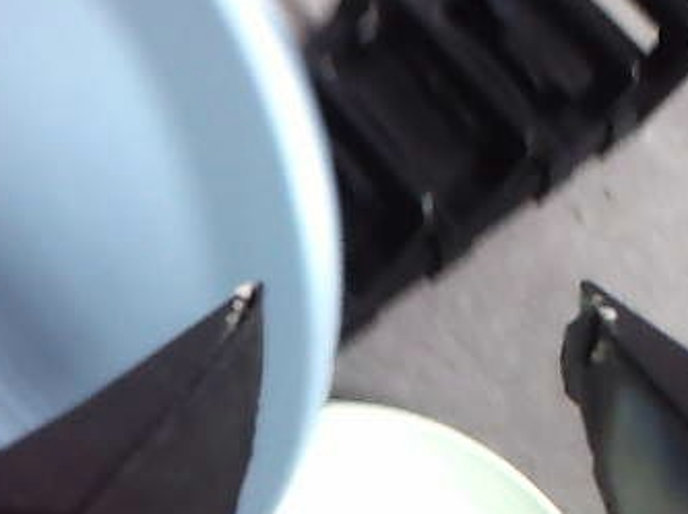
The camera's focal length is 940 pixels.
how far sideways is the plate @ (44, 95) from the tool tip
Left 4.1 inches.
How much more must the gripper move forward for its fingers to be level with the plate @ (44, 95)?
5.2 inches.
